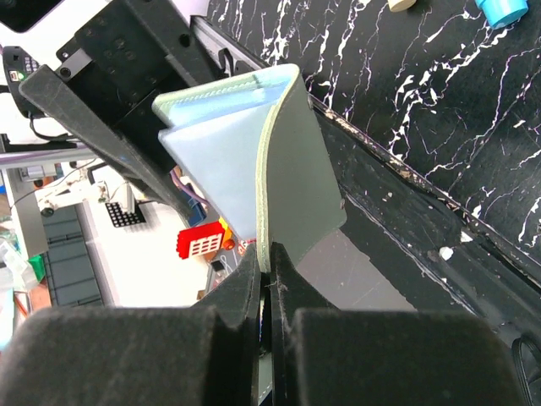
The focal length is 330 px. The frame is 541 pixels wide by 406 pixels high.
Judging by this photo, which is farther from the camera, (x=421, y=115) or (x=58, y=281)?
(x=58, y=281)

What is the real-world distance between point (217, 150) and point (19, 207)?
987 millimetres

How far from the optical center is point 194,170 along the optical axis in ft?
0.510

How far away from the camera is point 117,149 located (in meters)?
0.191

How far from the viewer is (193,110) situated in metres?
0.145

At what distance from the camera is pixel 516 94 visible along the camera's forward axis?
10.88 inches

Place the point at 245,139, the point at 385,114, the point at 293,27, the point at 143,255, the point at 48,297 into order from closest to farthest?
the point at 245,139 → the point at 385,114 → the point at 293,27 → the point at 48,297 → the point at 143,255

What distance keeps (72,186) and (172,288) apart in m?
1.388

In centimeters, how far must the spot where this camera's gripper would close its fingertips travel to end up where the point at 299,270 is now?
44.7

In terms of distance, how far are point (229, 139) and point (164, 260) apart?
275.7cm

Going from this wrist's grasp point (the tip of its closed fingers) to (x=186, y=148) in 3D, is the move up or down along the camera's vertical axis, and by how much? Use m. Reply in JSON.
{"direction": "up", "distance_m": 0.046}

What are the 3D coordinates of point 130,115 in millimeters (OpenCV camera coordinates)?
(-94, -61, 222)

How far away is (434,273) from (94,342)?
1.314 ft

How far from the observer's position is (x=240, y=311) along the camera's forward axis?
0.244 ft

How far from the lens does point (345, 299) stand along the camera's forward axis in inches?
19.67

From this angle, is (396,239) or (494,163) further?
(396,239)

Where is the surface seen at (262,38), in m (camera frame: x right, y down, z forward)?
(-0.014, -0.276, 0.542)

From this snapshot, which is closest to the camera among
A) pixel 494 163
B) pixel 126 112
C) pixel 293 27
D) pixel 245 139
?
pixel 245 139

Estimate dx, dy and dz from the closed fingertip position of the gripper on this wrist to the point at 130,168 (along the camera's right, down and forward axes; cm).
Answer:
(-7.9, -4.1, 4.0)

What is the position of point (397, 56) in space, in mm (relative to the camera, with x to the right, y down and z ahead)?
(137, -163, 356)

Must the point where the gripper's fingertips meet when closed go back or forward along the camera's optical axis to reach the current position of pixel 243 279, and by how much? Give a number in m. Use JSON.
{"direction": "back", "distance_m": 0.051}

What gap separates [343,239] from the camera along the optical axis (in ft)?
1.569

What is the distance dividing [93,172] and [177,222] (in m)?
1.648

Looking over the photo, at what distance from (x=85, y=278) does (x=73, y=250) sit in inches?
11.21

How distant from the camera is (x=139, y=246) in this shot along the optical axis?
8.954ft

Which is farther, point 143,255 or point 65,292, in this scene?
point 143,255

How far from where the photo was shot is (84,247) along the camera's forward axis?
2549mm
